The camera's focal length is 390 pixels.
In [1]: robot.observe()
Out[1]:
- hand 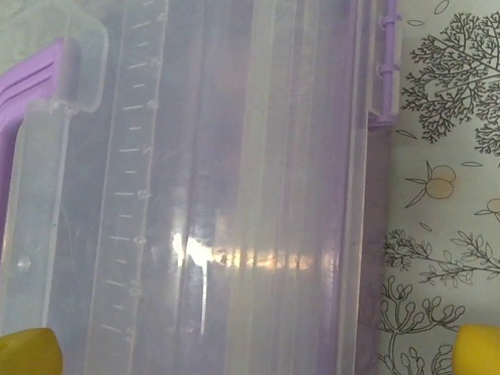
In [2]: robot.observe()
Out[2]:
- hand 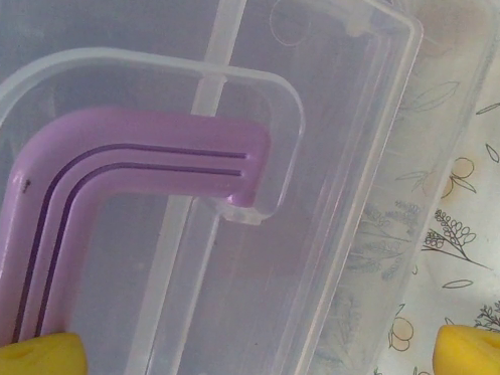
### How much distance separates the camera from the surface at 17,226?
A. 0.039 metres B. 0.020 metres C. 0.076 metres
C.

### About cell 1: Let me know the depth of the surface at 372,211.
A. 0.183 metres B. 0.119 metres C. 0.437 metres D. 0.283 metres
A.

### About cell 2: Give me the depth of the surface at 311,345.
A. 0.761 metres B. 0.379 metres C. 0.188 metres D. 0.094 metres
C.

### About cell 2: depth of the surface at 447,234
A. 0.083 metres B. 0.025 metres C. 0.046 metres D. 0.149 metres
D.

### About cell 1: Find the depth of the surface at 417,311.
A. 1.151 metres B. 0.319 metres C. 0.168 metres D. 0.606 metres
C.

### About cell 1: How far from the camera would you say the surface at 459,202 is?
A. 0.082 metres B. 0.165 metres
B.

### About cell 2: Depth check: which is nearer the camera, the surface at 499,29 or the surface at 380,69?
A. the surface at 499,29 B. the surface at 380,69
A.

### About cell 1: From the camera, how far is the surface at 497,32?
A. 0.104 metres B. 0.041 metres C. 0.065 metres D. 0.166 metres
D.

